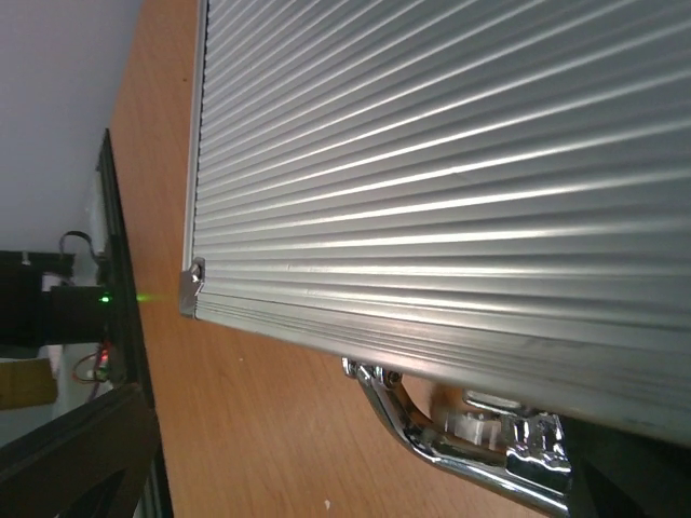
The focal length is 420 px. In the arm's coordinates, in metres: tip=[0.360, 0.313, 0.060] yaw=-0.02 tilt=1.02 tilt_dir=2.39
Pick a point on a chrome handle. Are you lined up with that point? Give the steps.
Chrome handle: pixel (478, 464)
Going straight down, the gripper lands at: (463, 391)
Error right in the picture ~ 0.003 m
Error up in the picture ~ -0.020 m
Picture right, in the arm's axes = (cos(yaw), sin(yaw)) = (cos(-0.02), sin(-0.02)) = (1.000, -0.020)
Picture up, in the arm's axes = (-sin(yaw), cos(yaw)) = (0.020, 1.000)
Move = error right * picture right + error up * picture up = 0.003 * (1.000, -0.020) + (-0.020) * (0.020, 1.000) = (0.003, -0.020) m
Goal = tip + move = (0.360, 0.313) + (0.003, -0.020) = (0.363, 0.293) m
Distance to move = sqrt(0.003**2 + (-0.020)**2) = 0.02022 m
Lined up (within 0.02 m)? 0.02022 >= 0.02, so no
